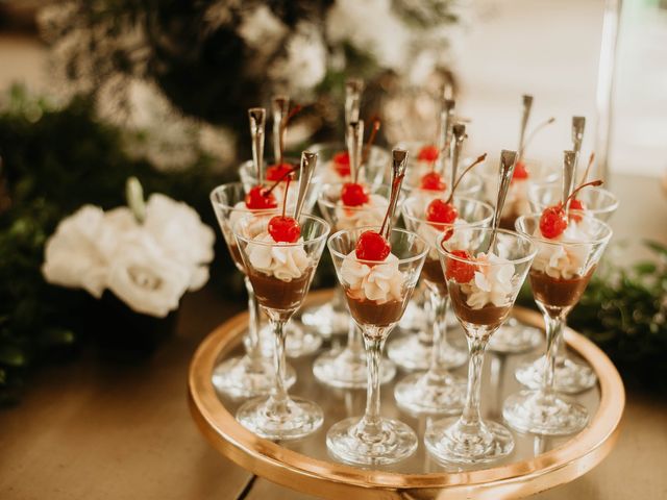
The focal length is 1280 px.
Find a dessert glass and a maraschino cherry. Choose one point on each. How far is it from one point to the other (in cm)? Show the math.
Dessert glass: pixel (374, 330), depth: about 61.6 cm
Maraschino cherry: pixel (447, 206), depth: about 65.6 cm
Offset across the image: about 7.2 cm
Depth offset = 65.6 - 61.6 = 4.0 cm
Straight-line distance = sqrt(offset across the image^2 + depth offset^2) = sqrt(7.2^2 + 4.0^2) = 8.2 cm
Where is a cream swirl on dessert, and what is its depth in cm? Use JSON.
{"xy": [373, 279], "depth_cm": 59.0}
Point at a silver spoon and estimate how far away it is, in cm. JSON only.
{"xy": [502, 190], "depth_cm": 60.2}
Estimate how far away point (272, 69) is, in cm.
80.5
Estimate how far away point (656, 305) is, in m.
0.74
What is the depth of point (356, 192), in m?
0.68
